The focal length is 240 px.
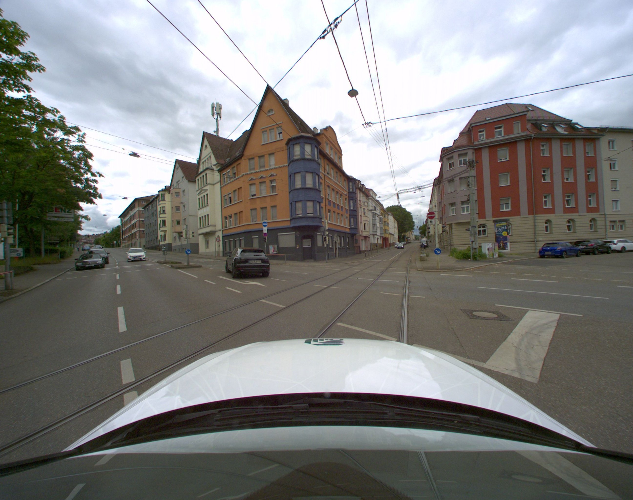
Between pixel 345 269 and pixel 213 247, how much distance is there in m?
28.8

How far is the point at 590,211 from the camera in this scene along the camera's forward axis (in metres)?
31.0

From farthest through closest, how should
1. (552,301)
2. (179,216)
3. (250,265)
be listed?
1. (179,216)
2. (250,265)
3. (552,301)

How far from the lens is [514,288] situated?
27.6 feet

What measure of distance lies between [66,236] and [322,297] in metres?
55.0

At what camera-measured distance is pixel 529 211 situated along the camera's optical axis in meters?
30.3

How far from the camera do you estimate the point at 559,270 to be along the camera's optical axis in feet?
44.3

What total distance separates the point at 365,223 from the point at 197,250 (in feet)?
119

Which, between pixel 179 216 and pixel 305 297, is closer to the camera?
pixel 305 297

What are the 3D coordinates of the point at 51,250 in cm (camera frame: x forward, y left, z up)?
(2897, 3292, -26)

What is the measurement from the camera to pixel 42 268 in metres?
20.9

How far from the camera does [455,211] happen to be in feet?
111

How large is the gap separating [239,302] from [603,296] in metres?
10.7

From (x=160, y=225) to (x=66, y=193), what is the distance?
45164 mm

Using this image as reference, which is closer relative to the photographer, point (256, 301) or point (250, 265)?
point (256, 301)

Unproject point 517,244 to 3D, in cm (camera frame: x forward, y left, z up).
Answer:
(3094, -2573, 57)

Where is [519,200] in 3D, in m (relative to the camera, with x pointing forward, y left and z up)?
(30.78, -25.78, 6.18)

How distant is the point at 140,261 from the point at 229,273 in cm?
1939

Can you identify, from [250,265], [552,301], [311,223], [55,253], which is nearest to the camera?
[552,301]

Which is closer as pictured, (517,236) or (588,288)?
(588,288)

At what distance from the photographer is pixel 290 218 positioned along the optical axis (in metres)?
28.9

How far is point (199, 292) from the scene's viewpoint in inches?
355

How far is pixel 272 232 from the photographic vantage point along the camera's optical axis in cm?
3000
